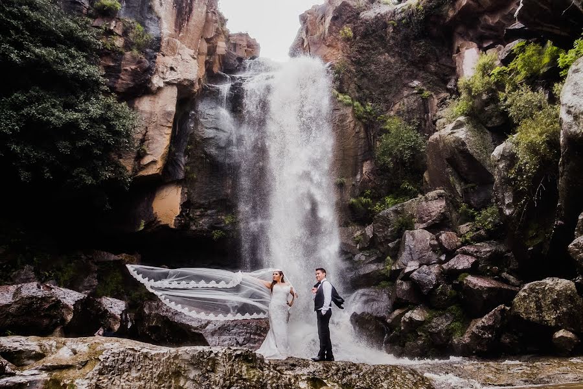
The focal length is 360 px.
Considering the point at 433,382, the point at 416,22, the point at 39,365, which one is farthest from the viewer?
the point at 416,22

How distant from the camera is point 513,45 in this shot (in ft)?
37.8

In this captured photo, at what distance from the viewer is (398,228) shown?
13328mm

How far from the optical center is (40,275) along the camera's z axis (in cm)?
1175

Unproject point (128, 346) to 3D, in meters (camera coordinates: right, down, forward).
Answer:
(-1.93, 1.80, 4.21)

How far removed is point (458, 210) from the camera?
12320mm

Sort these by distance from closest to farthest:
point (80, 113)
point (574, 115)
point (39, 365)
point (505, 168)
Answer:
1. point (39, 365)
2. point (574, 115)
3. point (505, 168)
4. point (80, 113)

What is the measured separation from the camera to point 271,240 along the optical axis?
602 inches

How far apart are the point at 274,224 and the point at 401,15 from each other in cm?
1299

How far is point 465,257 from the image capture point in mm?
10195

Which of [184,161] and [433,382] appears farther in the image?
[184,161]

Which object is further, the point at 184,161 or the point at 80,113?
the point at 184,161

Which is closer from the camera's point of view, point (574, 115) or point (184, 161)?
point (574, 115)

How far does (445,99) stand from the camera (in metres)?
16.4

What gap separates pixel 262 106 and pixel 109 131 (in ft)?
24.7

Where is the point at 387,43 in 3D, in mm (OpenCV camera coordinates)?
(5058, -7972, 18828)

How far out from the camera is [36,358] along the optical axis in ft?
13.3

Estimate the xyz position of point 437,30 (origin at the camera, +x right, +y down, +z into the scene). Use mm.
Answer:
(7354, -8267, 17906)

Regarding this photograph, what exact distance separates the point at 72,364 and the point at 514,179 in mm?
9761

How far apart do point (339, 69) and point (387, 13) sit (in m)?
4.34

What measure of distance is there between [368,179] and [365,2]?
10.9 meters

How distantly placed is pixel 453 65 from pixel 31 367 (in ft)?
63.2

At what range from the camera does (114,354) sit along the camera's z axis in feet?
13.0
